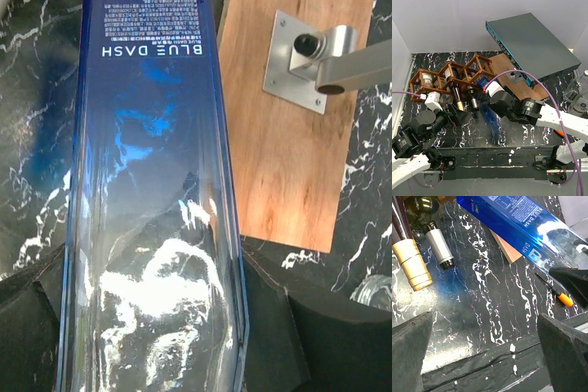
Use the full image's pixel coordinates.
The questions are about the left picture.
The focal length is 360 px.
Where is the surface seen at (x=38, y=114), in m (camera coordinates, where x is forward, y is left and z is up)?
(0.318, 0.148, 0.077)

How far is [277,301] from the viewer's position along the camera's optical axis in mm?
88

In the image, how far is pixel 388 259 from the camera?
56.3 centimetres

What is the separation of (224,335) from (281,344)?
28 millimetres

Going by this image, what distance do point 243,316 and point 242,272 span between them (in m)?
0.014

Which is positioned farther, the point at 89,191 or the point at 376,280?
the point at 376,280

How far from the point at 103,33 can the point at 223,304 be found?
0.386 feet

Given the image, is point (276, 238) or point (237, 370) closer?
point (237, 370)

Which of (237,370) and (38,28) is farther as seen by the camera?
(38,28)

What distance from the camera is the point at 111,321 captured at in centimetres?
10.7

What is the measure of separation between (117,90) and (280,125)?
0.333m

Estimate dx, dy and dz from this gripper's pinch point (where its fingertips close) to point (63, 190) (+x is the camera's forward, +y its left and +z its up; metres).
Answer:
(0.182, 0.111, 0.026)

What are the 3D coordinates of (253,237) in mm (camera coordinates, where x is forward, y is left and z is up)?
(437, -68, -50)

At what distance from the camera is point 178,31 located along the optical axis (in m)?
0.150

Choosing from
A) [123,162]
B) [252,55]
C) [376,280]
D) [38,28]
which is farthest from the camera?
[376,280]

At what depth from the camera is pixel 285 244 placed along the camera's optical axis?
46.3cm

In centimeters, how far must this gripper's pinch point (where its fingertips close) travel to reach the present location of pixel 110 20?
9.7

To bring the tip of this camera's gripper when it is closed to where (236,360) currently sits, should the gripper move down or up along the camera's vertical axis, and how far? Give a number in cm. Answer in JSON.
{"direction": "down", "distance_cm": 3.0}

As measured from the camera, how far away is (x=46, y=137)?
322 millimetres

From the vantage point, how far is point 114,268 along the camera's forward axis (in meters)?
0.112

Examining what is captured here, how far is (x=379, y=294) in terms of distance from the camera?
0.529 metres

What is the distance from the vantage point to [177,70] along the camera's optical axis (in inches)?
5.61

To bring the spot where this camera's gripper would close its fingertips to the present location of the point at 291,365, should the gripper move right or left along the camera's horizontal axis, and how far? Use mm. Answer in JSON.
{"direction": "right", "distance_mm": 38}

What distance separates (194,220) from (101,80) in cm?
6.7

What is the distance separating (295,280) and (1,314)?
0.073 metres

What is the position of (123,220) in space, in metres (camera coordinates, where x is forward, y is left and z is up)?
(0.118, 0.025, -0.008)

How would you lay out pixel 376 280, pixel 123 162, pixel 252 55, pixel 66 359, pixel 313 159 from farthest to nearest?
pixel 376 280, pixel 313 159, pixel 252 55, pixel 123 162, pixel 66 359
